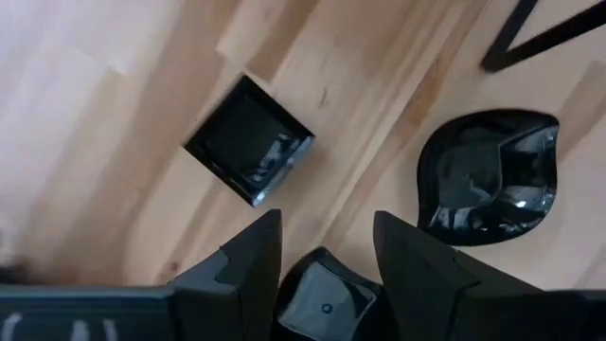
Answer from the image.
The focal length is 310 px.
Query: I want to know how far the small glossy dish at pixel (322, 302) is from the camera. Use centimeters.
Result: 19.5 cm
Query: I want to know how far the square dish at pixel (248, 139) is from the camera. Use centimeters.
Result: 20.6 cm
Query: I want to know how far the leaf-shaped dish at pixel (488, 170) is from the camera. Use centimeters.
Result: 20.4 cm
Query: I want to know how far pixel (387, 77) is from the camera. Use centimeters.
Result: 21.6 cm
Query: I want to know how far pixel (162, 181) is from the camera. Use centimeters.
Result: 21.6 cm
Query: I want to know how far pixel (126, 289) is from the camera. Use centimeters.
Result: 3.4 cm
